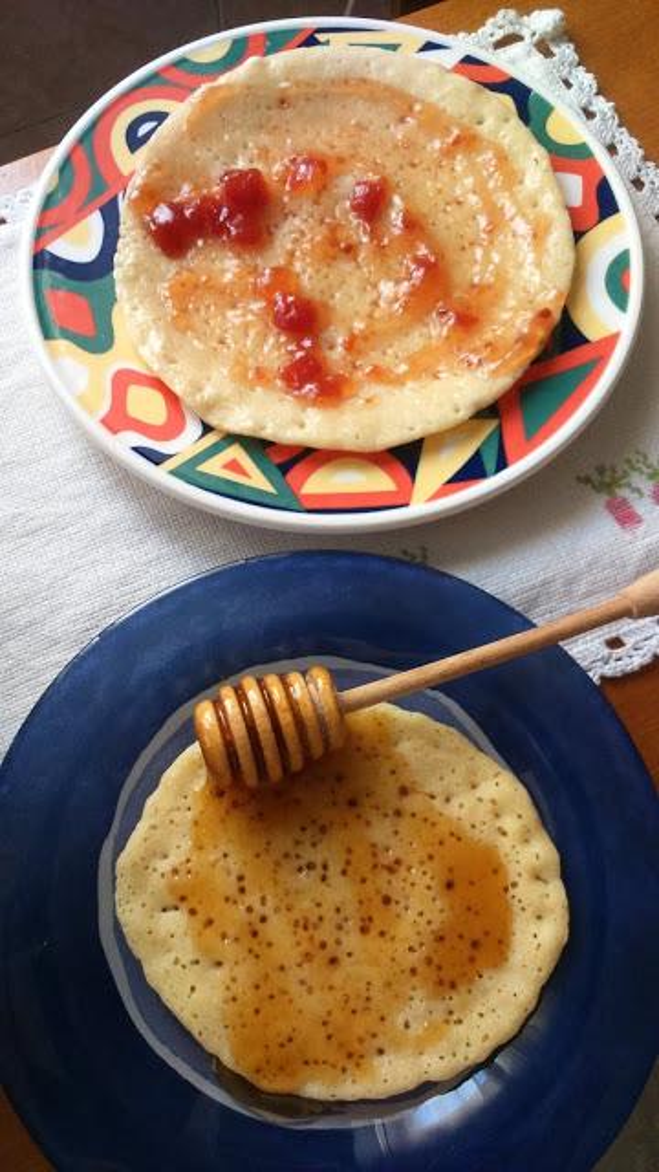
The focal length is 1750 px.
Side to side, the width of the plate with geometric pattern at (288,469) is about 199 millimeters.
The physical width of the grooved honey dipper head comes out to 29 millimeters.
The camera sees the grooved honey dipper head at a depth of 490 millimeters.
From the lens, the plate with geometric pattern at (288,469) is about 559 millimeters away.
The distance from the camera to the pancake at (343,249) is 599 millimeters.
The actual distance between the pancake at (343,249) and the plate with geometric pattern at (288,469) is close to 89 millimeters.
